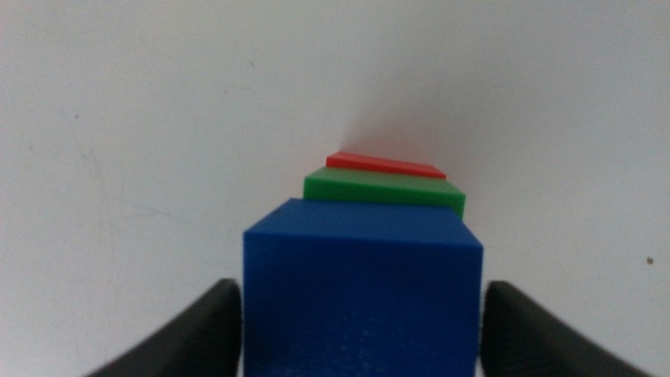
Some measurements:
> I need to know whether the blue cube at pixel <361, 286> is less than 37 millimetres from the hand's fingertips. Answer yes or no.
Yes.
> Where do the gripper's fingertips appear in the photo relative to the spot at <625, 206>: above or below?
Below.
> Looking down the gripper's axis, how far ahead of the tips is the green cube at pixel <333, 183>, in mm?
50
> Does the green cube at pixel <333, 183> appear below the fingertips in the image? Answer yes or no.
No.
